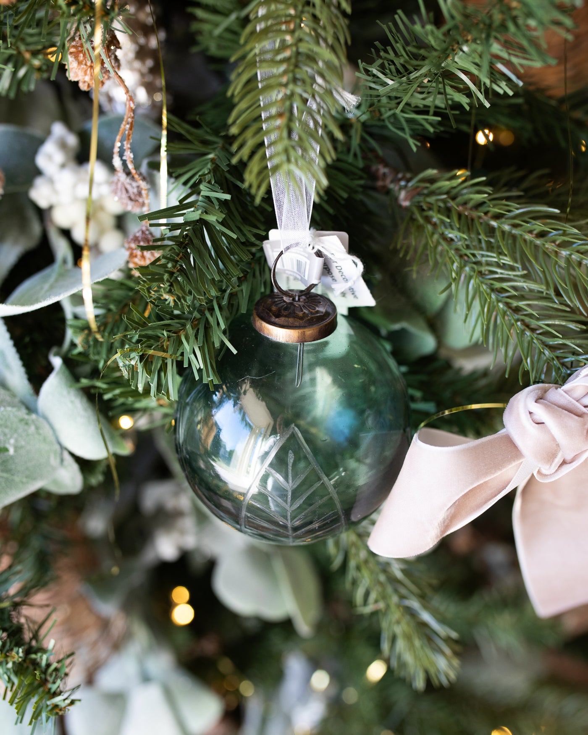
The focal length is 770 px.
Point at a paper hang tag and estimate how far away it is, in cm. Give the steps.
Pixel: (329, 267)
Edge pixels: (266, 241), (375, 301)
Size in pixels = √((375 − 266)² + (301 − 241)²) = 124 px
Actual size ≈ 4.1 cm
Distance = focal length × actual size / size in pixels = 770 × 4.1 / 124 = 25.5 cm
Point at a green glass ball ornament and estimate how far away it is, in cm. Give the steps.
Pixel: (294, 423)
Edge pixels: (252, 536), (336, 311)
Size in pixels = √((336 − 252)² + (536 − 311)²) = 240 px
Actual size ≈ 7.7 cm
Distance = focal length × actual size / size in pixels = 770 × 7.7 / 240 = 24.7 cm
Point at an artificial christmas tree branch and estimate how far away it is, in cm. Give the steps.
Pixel: (400, 612)
Edge pixels: (347, 531), (446, 686)
Size in pixels = √((446 − 347)² + (686 − 531)²) = 184 px
Actual size ≈ 8.3 cm
Distance = focal length × actual size / size in pixels = 770 × 8.3 / 184 = 34.7 cm
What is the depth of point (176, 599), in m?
0.472
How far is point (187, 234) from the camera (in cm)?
24.1
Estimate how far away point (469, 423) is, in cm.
31.9
